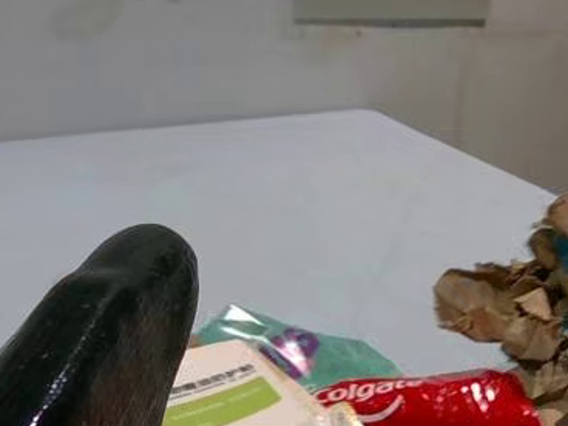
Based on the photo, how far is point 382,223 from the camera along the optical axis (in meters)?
0.482

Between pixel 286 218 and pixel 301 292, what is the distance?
121mm

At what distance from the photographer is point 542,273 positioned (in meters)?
0.244

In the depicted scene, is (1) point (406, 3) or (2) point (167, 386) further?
(1) point (406, 3)

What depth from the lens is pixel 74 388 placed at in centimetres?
6.3

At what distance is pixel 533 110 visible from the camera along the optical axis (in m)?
0.958

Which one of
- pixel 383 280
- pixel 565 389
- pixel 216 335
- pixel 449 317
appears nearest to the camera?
pixel 565 389

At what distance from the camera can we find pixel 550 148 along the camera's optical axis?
997mm

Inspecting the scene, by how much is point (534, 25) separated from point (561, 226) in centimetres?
77.8

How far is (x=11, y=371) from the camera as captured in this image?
0.211 feet

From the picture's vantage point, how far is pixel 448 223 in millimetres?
482

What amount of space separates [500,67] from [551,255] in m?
0.750

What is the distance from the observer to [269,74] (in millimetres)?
844

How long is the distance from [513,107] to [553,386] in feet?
2.622

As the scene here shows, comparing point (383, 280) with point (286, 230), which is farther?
point (286, 230)

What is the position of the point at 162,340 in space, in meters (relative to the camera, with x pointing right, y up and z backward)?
(-0.017, -0.018, -0.088)

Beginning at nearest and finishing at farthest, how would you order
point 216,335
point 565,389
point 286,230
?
point 565,389, point 216,335, point 286,230

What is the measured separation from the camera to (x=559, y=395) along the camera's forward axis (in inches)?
8.71

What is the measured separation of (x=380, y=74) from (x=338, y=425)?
0.726 m

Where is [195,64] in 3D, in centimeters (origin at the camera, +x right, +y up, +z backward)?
(-11.5, 19.5, -83.4)

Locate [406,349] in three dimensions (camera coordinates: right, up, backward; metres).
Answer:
(0.063, -0.070, -0.319)

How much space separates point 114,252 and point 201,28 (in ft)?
2.557
